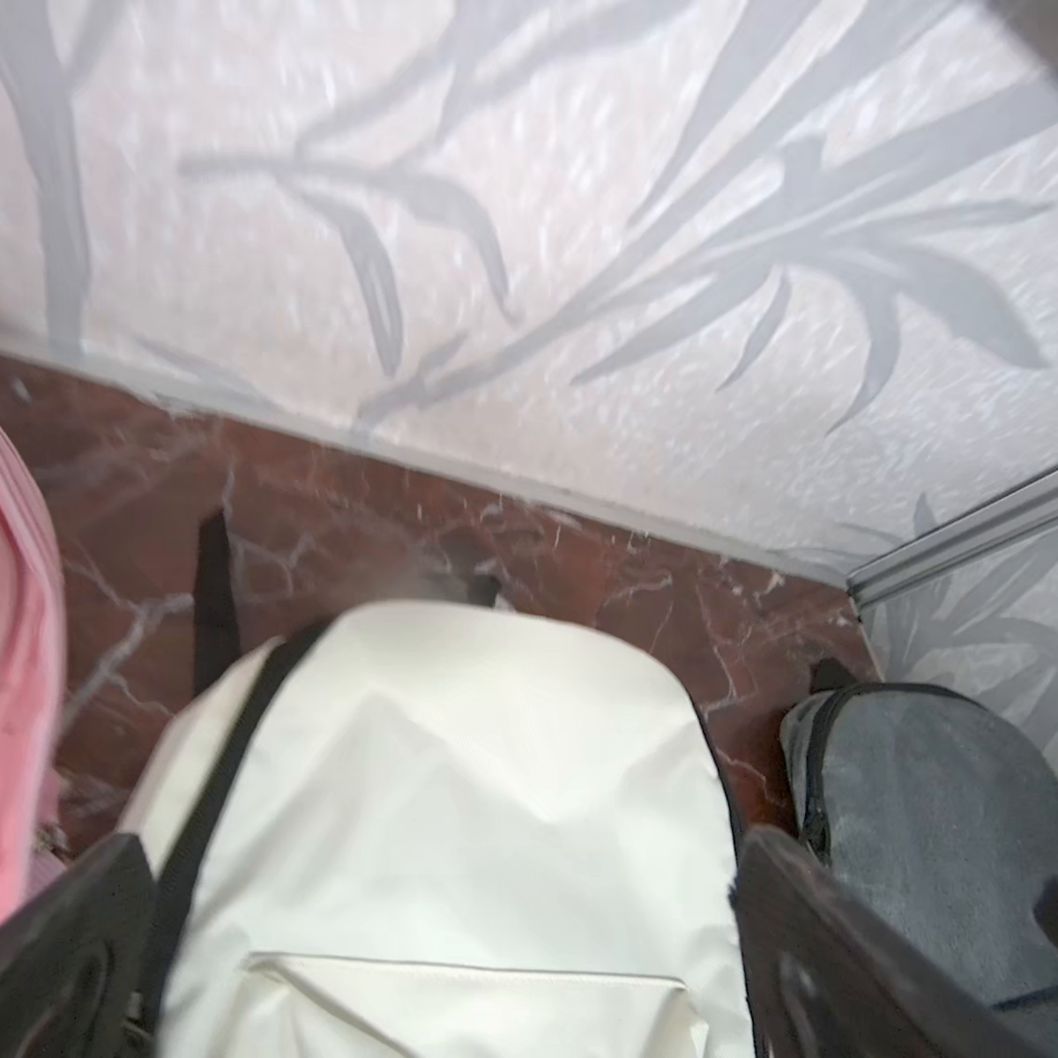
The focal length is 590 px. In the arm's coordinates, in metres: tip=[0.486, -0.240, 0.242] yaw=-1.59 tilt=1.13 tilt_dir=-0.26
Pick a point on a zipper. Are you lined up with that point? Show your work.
Zipper: at (812, 791)
Going straight down, the gripper lands at: (235, 920)
Gap right in the image ≈ 0.389 m
Gap up in the image ≈ 0.079 m
Image right, in the arm's axes = (cos(yaw), sin(yaw)) = (cos(-1.59), sin(-1.59)) = (-0.019, -1.000)
Image up, in the arm's axes = (-sin(yaw), cos(yaw)) = (1.000, -0.019)
Move = gap right × image right + gap up × image up = 0.389 × (-0.019, -1.000) + 0.079 × (1.000, -0.019) = (0.072, -0.391) m
New position = tip + move = (0.486, -0.240) + (0.072, -0.391) = (0.558, -0.631) m
Length of the move = √(0.072² + (-0.391)²) = 0.398 m
Lined up (within 0.02 m)? 0.398 ≥ 0.02, so no
